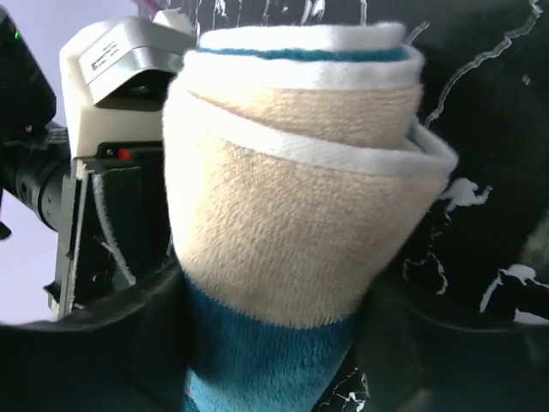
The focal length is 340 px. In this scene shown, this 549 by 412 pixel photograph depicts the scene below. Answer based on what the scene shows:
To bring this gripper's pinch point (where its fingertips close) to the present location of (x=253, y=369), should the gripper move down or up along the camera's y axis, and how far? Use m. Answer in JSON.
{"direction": "down", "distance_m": 0.033}

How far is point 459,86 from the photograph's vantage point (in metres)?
0.112

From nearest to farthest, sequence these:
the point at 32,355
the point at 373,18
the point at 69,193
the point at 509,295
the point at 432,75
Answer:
the point at 32,355
the point at 509,295
the point at 432,75
the point at 373,18
the point at 69,193

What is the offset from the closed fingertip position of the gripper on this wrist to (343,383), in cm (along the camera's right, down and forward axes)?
(3.3, 6.3, 1.0)

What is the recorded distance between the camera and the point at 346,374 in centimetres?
15.7

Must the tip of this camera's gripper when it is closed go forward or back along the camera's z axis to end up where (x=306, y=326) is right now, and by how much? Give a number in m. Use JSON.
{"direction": "back", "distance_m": 0.048}

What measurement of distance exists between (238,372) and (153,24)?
0.478 feet

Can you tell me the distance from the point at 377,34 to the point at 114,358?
0.291 ft

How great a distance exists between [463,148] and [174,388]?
122 millimetres

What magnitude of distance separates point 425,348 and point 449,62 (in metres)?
0.097

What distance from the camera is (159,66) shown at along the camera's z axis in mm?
143

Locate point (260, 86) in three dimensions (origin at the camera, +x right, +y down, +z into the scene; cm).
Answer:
(-0.4, -2.7, 7.3)

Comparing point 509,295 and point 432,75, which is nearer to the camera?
point 509,295

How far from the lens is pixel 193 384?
126 mm

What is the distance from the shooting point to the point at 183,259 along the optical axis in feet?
0.344

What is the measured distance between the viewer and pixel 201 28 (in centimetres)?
32.0

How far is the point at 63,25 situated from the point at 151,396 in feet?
2.287

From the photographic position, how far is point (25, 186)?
0.202 metres

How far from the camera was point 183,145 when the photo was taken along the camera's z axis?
8.5cm

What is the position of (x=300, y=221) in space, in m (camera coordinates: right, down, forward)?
(0.006, 0.003, 0.082)

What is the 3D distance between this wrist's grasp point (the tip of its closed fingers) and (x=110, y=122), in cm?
10.3

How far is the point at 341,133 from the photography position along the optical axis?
0.246ft

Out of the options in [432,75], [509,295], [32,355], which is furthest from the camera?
[432,75]

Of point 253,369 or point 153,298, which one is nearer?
point 153,298

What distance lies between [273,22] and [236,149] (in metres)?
0.169

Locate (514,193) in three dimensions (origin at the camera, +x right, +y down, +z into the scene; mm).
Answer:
(70, -5, 99)

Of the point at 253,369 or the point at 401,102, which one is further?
the point at 253,369
